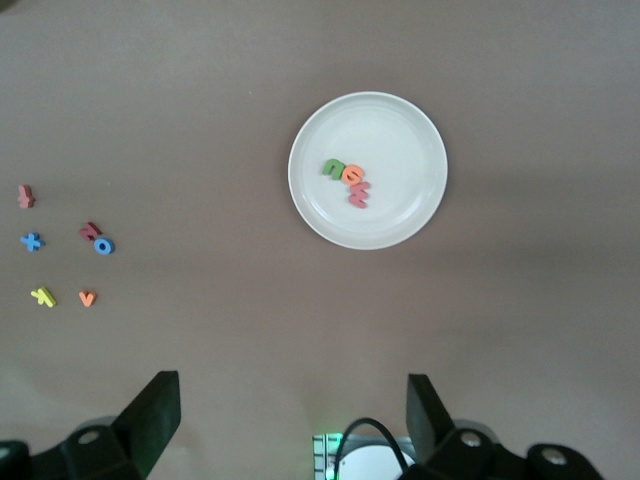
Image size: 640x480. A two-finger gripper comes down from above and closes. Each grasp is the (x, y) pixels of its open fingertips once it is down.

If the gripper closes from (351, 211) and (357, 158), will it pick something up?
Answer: Yes

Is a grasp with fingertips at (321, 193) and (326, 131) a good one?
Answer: No

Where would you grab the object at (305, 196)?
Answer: [[356, 216], [360, 156]]

